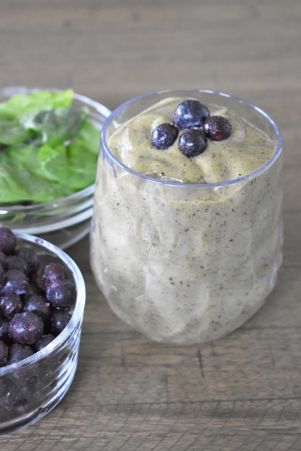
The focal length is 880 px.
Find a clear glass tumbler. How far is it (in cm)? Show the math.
Position in the image: (186, 238)
Endpoints: (173, 342), (204, 91)
Apparent span = sqrt((204 - 173)^2 + (342 - 91)^2) = 253 px
Real span: about 10.7 cm
Distance = focal length * real span / apparent span = 880 * 10.7 / 253 = 37.2 cm
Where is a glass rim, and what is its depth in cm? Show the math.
Position in the image: (187, 184)
Endpoints: (100, 135), (280, 145)
Apparent span = sqrt((280 - 100)^2 + (145 - 135)^2) = 180 px
Real span: about 7.6 cm
Distance = focal length * real span / apparent span = 880 * 7.6 / 180 = 37.2 cm
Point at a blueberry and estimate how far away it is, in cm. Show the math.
Position in the image: (190, 114)
Endpoints: (173, 117), (208, 110)
Apparent span = sqrt((208 - 173)^2 + (117 - 110)^2) = 36 px
Real span: about 1.5 cm
Distance = focal length * real span / apparent span = 880 * 1.5 / 36 = 36.7 cm
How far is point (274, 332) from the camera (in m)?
0.406
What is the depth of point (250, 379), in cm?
38.5
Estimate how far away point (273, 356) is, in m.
0.395
